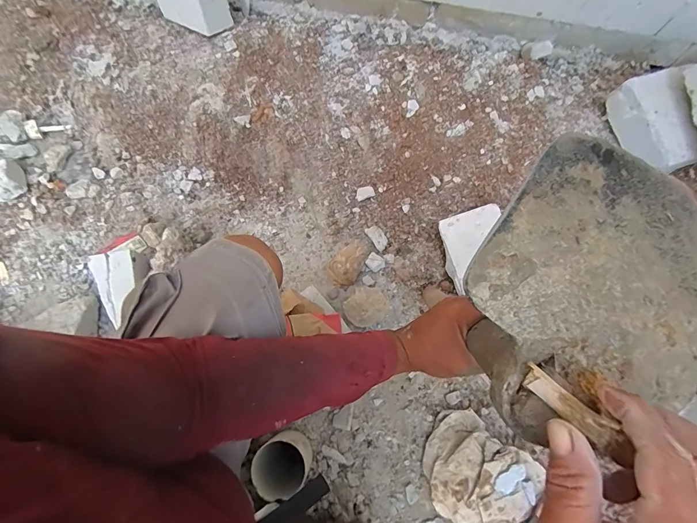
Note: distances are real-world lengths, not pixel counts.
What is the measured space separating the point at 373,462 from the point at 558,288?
0.60 meters

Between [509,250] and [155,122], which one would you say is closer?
[509,250]

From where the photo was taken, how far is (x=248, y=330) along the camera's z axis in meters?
0.39

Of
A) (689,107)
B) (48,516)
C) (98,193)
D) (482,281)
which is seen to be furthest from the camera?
(98,193)

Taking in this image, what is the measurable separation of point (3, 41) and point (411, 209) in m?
1.16

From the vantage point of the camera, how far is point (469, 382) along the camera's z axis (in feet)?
2.46

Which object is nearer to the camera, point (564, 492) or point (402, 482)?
point (564, 492)

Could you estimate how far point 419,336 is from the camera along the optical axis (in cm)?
39.4

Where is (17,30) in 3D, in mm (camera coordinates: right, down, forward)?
(-874, -610, 932)

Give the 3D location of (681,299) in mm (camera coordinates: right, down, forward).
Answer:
(230, 26, 244)

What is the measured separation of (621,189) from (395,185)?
0.60 metres

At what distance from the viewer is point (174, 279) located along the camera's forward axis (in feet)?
1.24

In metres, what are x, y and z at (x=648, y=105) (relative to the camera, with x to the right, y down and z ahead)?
(0.589, -0.306, 0.691)

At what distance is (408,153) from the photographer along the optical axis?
83.1 centimetres

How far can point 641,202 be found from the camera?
0.27 m

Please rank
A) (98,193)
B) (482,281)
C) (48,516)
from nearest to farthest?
(48,516), (482,281), (98,193)

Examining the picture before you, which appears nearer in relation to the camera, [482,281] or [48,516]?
[48,516]

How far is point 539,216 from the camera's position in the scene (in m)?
0.25

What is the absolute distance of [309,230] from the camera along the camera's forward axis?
2.770ft

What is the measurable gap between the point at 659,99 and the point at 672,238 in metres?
0.65

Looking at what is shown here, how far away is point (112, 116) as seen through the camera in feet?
2.88

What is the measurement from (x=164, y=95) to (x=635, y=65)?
120.2 cm

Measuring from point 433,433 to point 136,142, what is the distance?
96.4cm
